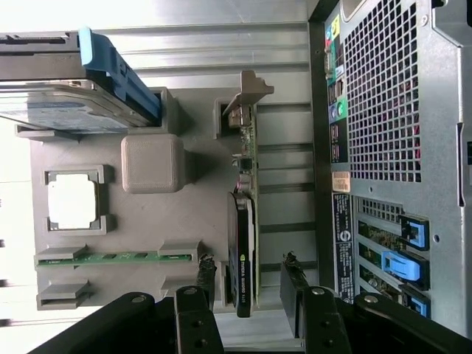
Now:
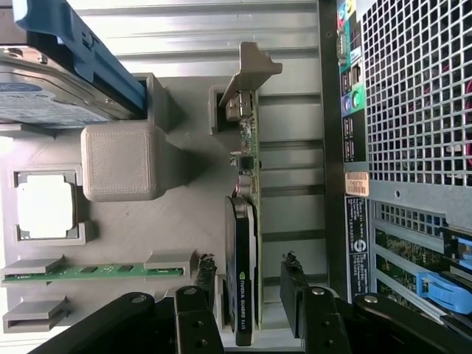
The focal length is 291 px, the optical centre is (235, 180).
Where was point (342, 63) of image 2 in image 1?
[329, 77]
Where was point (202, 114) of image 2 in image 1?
[207, 121]
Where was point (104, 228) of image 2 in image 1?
[122, 220]
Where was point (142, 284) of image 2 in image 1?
[156, 268]
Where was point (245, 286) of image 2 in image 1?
[245, 266]
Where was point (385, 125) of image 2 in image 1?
[362, 132]
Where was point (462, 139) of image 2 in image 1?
[412, 145]
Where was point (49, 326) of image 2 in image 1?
[75, 304]
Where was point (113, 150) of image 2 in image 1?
[146, 154]
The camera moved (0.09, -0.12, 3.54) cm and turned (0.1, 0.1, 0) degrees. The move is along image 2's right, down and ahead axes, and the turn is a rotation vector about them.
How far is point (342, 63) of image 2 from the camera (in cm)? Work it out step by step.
Match in image 1: (329, 77)
Lens distortion: small
Without the rotation = (329, 77) rotated by (-0.1, -0.1, 0) degrees = (328, 78)
Parallax in y = 78 − 63 = 15 px
Pixels from centre = 78 − 180 = -102 px
Depth = (focal length × move down − pixels from centre × move ahead) / parallax = (291 × (-0.12) − (-102) × 3.54) / 15 = (-34.92 − (-361.08)) / 15 = 326.16 / 15 = 21.7 cm
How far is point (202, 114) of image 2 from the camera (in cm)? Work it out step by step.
Match in image 1: (207, 121)
Lens distortion: small
Without the rotation = (207, 121) rotated by (-0.1, -0.1, 0) degrees = (206, 122)
Parallax in y = 122 − 114 = 8 px, too small to triangulate
Estimated depth ≈ 24.4 cm
